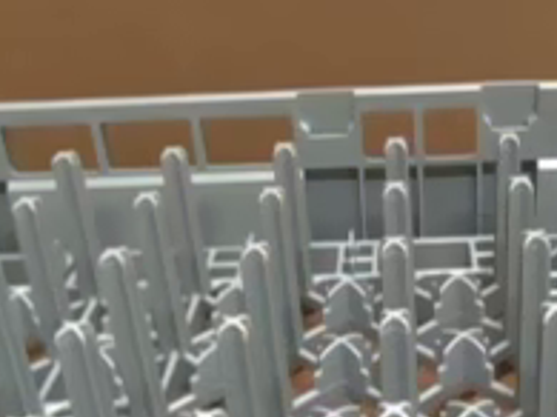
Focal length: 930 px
Seen from the camera, the point at (278,372) lies at a depth of 0.371 metres.
As far as I can tell, the point at (309,215) is 0.503 metres from the camera.
Taking depth into account, the point at (341,58) and the point at (84,41) are 0.164 metres apart.
From the viewpoint of this photo, the point at (492,144) is 0.475 metres away.
